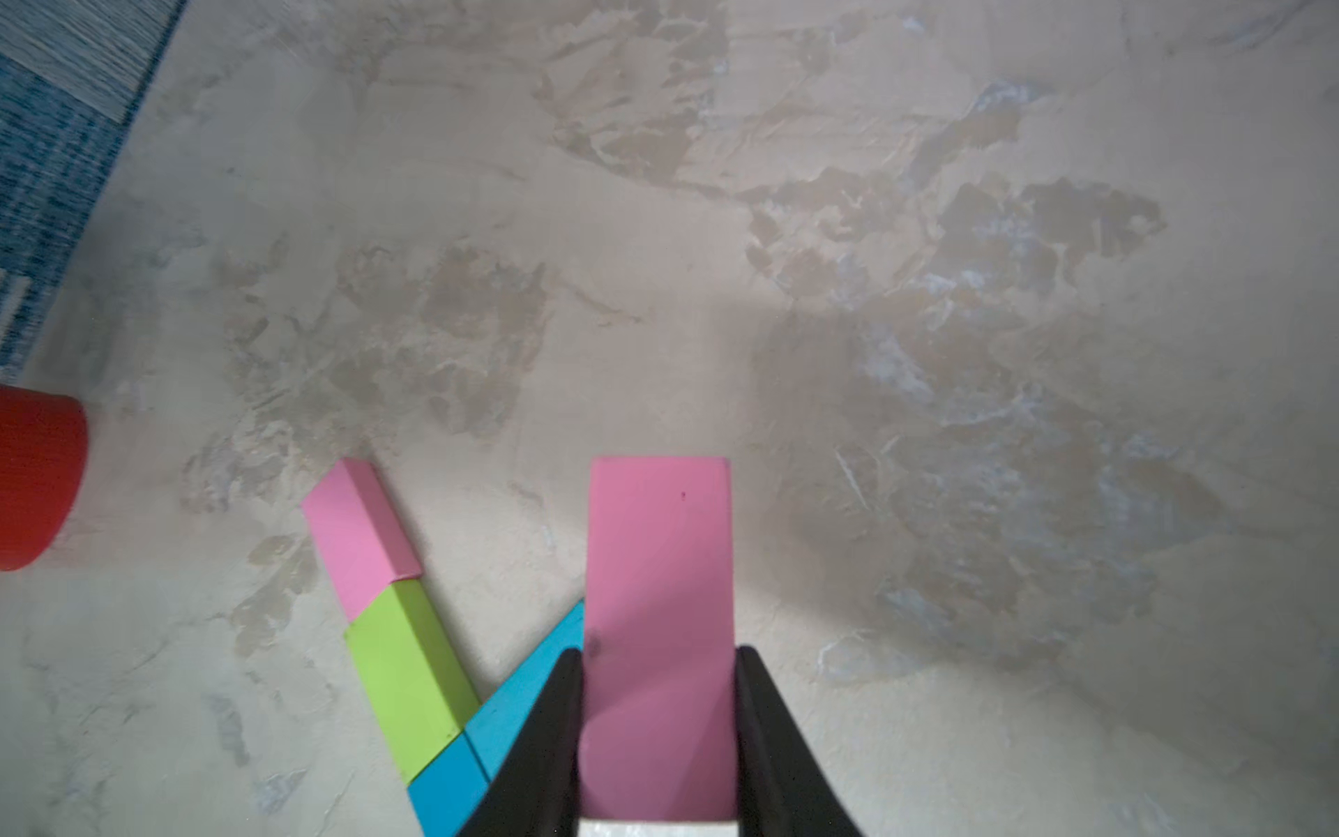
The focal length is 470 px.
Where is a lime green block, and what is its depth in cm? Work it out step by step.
Pixel: (420, 692)
Edge pixels: (374, 600), (444, 747)
Size in the image = √((444 − 374)² + (747 − 600)²) = 163 px
Real size ≈ 5.9 cm
Distance = focal length × real size / size in the image = 470 × 5.9 / 163 = 17.0 cm
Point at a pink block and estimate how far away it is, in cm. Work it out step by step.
Pixel: (657, 730)
Edge pixels: (585, 639), (734, 639)
Size in the image = 734 − 585 = 149 px
Real size ≈ 3.0 cm
Distance = focal length × real size / size in the image = 470 × 3.0 / 149 = 9.5 cm
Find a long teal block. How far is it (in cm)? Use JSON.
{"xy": [495, 725], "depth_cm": 16.2}
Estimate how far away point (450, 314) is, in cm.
22.7
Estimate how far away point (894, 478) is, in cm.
15.4
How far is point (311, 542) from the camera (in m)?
0.224
